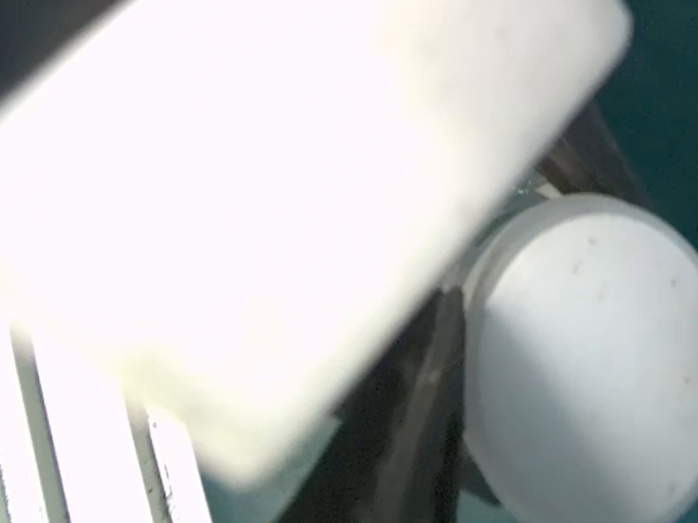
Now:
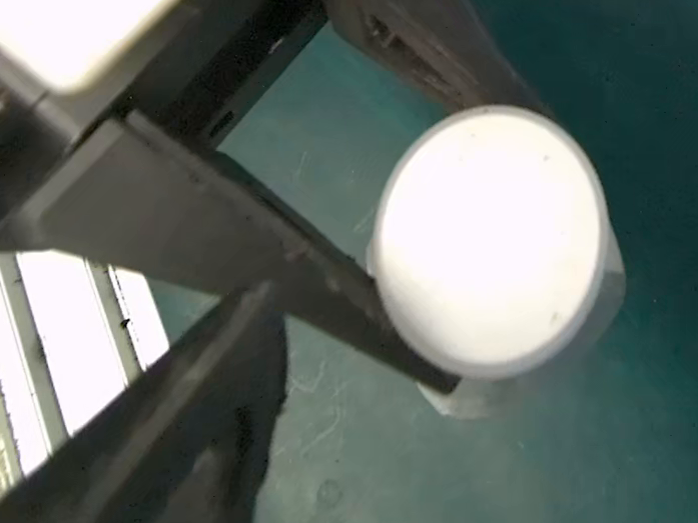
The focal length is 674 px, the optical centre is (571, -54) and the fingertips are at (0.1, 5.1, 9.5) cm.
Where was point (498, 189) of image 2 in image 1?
[627, 326]
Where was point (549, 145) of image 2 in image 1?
[674, 263]
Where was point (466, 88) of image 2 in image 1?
[561, 171]
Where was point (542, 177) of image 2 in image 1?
[670, 310]
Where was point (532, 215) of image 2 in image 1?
[658, 362]
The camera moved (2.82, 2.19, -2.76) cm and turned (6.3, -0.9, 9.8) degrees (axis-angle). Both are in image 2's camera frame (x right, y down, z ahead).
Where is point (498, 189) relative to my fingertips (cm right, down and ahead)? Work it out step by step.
Same point in image 1: (627, 326)
Lens distortion: small
Without the rotation = (627, 326) rotated by (-6.3, 0.9, -9.8) degrees = (717, 414)
Parallax in y = 414 - 189 = 225 px
Pixels from centre = 414 - (-54) = 468 px
Depth = (focal length * move down - pixels from centre * move ahead) / parallax = (674 * 2.19 - 468 * (-2.76)) / 225 = (1476.06 - (-1291.68)) / 225 = 2767.74 / 225 = 12.3 cm
Right of the camera: about -1.3 cm
Down from the camera: about 4.1 cm
Offset = (right, down, depth) - fingertips = (-1.3, 4.1, 12.3) - (0.1, 5.1, 9.5) = (-1.4, -1.0, 2.8) cm
Would the fingertips close on that exact spot? no
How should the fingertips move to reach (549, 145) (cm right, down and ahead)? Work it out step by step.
Same point in image 1: (674, 263)
Lens distortion: small
Without the rotation = (674, 263) rotated by (-6.3, 0.9, -9.8) degrees = (754, 335)
Parallax in x = 754 - 549 = 205 px
Pixels from centre = 754 - 571 = 183 px
Depth = (focal length * move right - pixels from centre * move ahead) / parallax = (674 * 2.82 - 183 * (-2.76)) / 205 = (1900.68 - (-505.08)) / 205 = 2405.76 / 205 = 11.7 cm
Right of the camera: about -0.4 cm
Down from the camera: about 3.2 cm
Offset = (right, down, depth) - fingertips = (-0.4, 3.2, 11.7) - (0.1, 5.1, 9.5) = (-0.5, -1.9, 2.2) cm
Would the fingertips close on that exact spot? no
